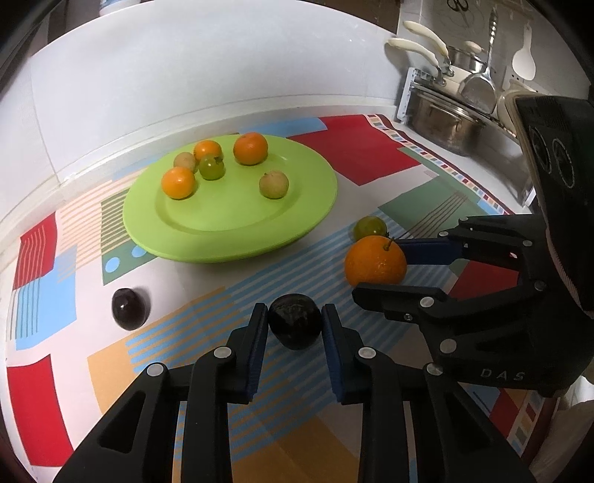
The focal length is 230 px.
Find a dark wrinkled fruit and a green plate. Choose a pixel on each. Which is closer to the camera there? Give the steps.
Dark wrinkled fruit: pixel (295, 325), depth ≈ 10.5 cm
Green plate: pixel (238, 230), depth ≈ 17.5 cm
Depths: 10.5 < 17.5
Closer: dark wrinkled fruit
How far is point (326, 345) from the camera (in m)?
0.098
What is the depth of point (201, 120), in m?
0.258
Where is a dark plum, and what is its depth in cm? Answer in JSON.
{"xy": [130, 308], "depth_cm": 11.3}
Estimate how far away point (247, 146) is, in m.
0.230
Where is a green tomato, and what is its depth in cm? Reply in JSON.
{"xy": [369, 227], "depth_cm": 16.9}
